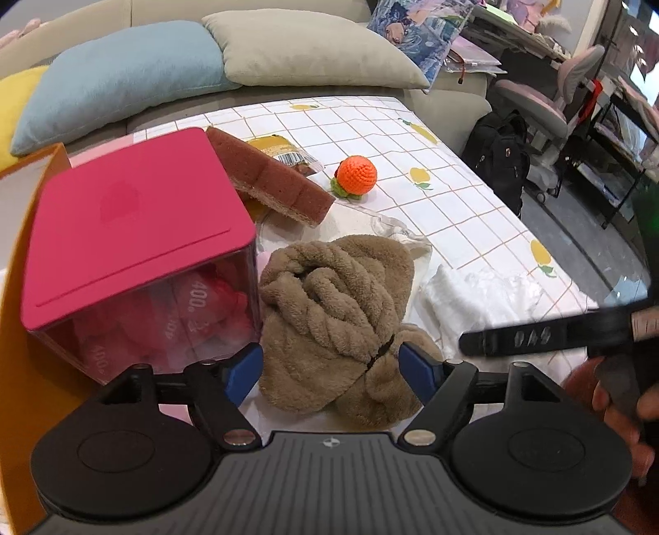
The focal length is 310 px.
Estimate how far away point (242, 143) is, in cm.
20.8
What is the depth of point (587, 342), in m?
0.110
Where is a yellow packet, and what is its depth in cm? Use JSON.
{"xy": [284, 150], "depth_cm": 29.0}
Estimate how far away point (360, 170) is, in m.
0.302
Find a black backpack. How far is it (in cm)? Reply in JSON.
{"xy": [503, 152], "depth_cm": 73.2}
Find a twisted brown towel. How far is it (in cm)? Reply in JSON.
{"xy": [330, 296], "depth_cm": 17.7}
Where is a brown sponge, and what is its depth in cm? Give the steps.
Pixel: (275, 177)
Opposite edges: (251, 198), (274, 158)
Span in the image = √((274 − 251)² + (198 − 158)²) = 46 px
True span ≈ 3.5 cm
Depth = focal length × true span ÷ span in the image = 310 × 3.5 ÷ 46 = 23.6 cm
